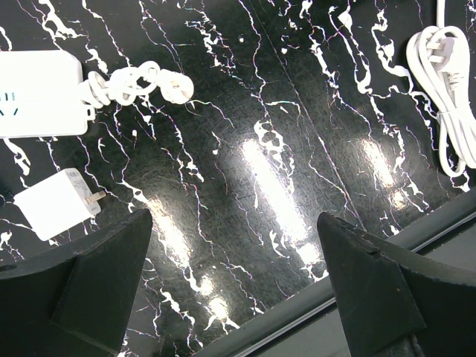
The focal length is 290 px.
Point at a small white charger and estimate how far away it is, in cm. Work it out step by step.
Pixel: (62, 201)
Edges: (49, 178), (74, 225)
Apparent size = sqrt((74 - 49)^2 + (225 - 178)^2) = 53 px
Real size: about 5.2 cm
Depth = focal length * real size / apparent size = 290 * 5.2 / 53 = 28.5 cm
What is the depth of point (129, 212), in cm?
32.2
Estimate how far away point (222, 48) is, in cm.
31.6
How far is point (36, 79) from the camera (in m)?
0.274
